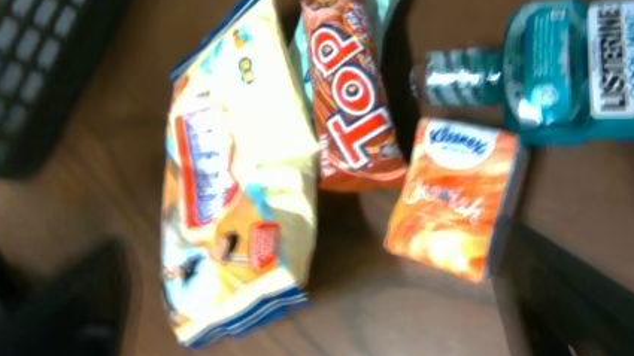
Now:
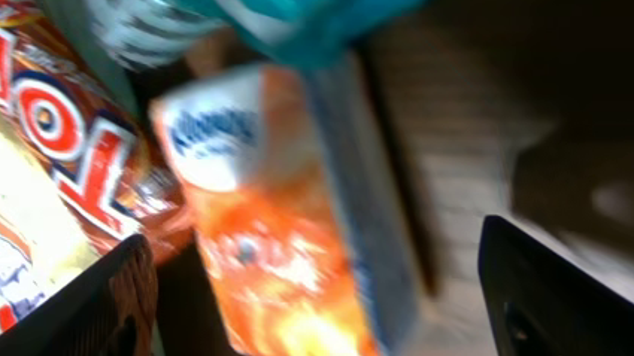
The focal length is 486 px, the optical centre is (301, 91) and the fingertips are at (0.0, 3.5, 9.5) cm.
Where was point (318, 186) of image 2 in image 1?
[500, 184]
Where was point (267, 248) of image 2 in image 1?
[457, 197]
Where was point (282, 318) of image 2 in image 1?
[444, 231]
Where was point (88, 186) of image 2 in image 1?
[354, 131]
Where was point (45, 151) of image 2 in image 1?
[338, 103]
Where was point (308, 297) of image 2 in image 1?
[467, 225]
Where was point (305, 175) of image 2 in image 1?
[499, 176]
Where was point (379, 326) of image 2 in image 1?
[490, 256]
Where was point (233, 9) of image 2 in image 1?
[513, 105]
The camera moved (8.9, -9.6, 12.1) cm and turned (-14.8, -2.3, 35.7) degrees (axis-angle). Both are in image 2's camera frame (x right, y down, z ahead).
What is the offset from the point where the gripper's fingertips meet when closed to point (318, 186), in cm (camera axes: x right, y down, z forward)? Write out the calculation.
Same point in image 1: (500, 184)
Lens distortion: small
Corrected for the turn = (500, 184) rotated by (14.8, 2.3, -35.7) degrees = (505, -78)
Shift in y = -78 - 186 = -264 px
Pixels from centre = -78 - 91 = -169 px
Depth = (focal length · move down - pixels from centre · move ahead) / shift = (486 · (-9.6) - (-169) · 12.1) / (-264) = (-4665.6 - (-2044.9)) / (-264) = -2620.7 / (-264) = 9.9 cm
Right of the camera = (x - centre x) · depth / focal length = (318 - 301) · 9.9 / 486 = 0.3 cm
Down from the camera = (y - centre y) · depth / focal length = (186 - 91) · 9.9 / 486 = 1.9 cm
From the fingertips = (right, down, depth) - fingertips = (0.3, 1.9, 9.9) - (0.0, 3.5, 9.5) = (0.3, -1.6, 0.4) cm
Between the fingers? maybe
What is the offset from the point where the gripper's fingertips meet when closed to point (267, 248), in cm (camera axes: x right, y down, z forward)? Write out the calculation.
Same point in image 1: (457, 197)
Lens distortion: small
Corrected for the turn = (457, 197) rotated by (14.8, 2.3, -35.7) degrees = (473, -40)
Shift in y = -40 - 248 = -288 px
Pixels from centre = -40 - 91 = -131 px
Depth = (focal length · move down - pixels from centre · move ahead) / shift = (486 · (-9.6) - (-131) · 12.1) / (-288) = (-4665.6 - (-1585.1)) / (-288) = -3080.5 / (-288) = 10.7 cm
Right of the camera = (x - centre x) · depth / focal length = (267 - 301) · 10.7 / 486 = -0.7 cm
Down from the camera = (y - centre y) · depth / focal length = (248 - 91) · 10.7 / 486 = 3.5 cm
From the fingertips = (right, down, depth) - fingertips = (-0.7, 3.5, 10.7) - (0.0, 3.5, 9.5) = (-0.7, 0.0, 1.2) cm
Between the fingers? maybe
